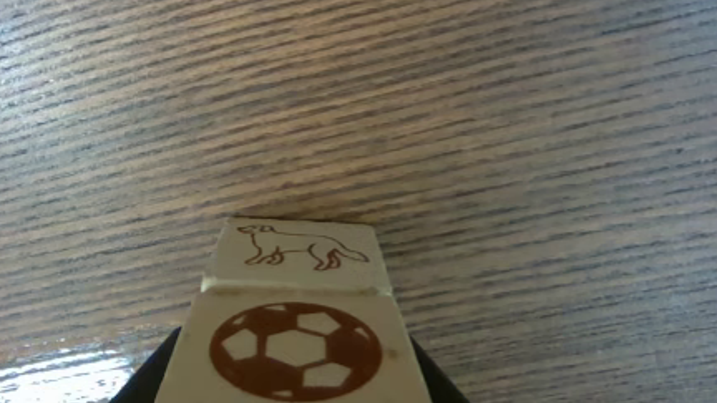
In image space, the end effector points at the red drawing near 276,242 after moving up.
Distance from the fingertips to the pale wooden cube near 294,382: 1 in.
